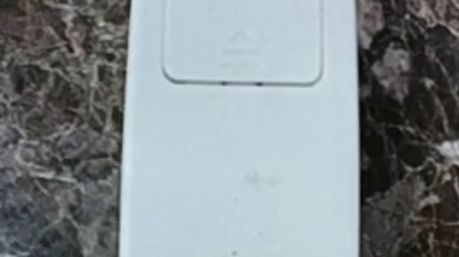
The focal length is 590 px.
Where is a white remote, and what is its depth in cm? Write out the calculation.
Location: (242, 99)
Endpoints: (125, 130), (358, 130)
Size in pixels = 358 - 125 = 233 px
True size: about 3.4 cm
Depth = focal length * true size / size in pixels = 590 * 3.4 / 233 = 8.6 cm
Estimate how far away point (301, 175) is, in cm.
8.5
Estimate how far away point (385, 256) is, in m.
0.107
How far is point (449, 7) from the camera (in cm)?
11.8
